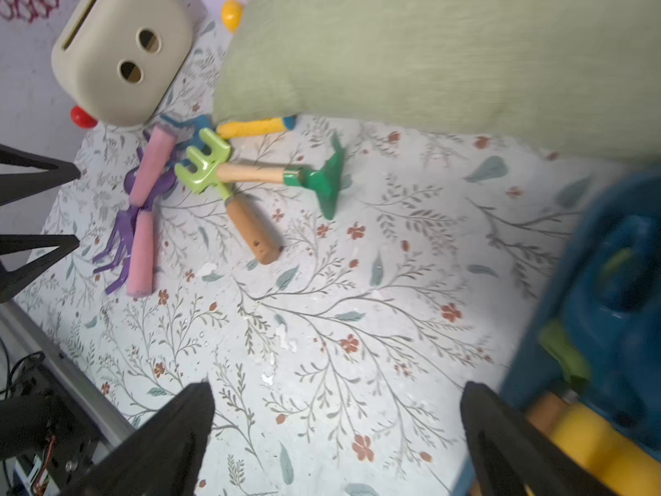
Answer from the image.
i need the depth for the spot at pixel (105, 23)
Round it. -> 0.35 metres from the camera.
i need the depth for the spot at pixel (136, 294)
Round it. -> 0.34 metres from the camera.
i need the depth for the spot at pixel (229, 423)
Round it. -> 0.28 metres from the camera.
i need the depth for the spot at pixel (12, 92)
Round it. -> 0.48 metres from the camera.
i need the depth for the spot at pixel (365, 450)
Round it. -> 0.22 metres from the camera.
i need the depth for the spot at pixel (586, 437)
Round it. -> 0.14 metres from the camera.
